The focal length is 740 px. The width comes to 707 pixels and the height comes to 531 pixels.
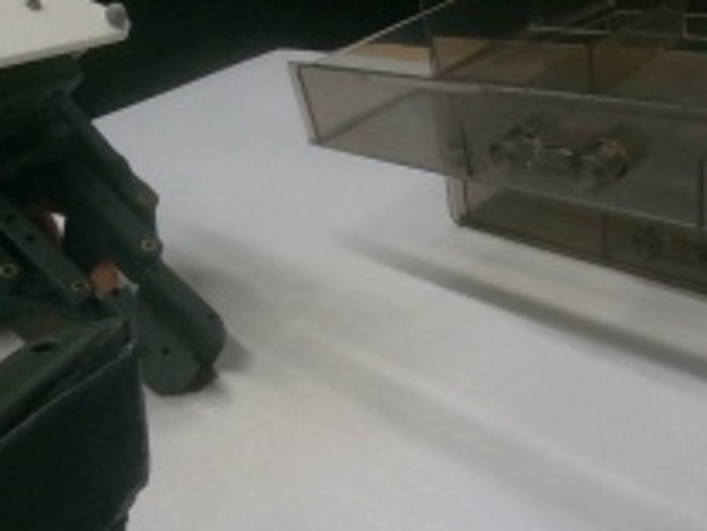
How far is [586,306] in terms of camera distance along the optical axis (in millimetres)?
266

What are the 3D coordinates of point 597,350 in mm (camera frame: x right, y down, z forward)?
(83, 29, 242)

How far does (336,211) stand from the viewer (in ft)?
1.256

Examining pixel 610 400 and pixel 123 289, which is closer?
pixel 610 400

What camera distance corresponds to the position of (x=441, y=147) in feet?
0.729

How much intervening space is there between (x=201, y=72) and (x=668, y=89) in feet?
1.976

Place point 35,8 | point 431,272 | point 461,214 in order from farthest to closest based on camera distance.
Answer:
1. point 461,214
2. point 431,272
3. point 35,8

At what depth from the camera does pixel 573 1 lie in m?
0.300

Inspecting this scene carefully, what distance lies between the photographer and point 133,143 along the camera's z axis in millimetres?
559

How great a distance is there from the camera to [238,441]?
24.0 centimetres

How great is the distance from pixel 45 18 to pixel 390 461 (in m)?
0.180

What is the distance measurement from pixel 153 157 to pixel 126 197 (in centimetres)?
24.2

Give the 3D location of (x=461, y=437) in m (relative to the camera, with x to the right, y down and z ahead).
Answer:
(0.033, 0.052, 0.219)

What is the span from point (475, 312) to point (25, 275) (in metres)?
0.157

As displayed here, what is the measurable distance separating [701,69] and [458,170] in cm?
8.3

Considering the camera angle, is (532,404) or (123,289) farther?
(123,289)

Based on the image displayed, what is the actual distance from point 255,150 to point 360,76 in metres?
0.268

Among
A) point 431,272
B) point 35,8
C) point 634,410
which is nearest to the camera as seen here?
point 634,410

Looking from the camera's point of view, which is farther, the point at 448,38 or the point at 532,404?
the point at 448,38

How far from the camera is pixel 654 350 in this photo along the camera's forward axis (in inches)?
9.25

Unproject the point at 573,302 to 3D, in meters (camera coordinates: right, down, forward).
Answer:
(0.083, 0.014, 0.269)

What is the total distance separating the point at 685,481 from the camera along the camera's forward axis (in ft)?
0.610

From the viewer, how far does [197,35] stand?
75.1 centimetres
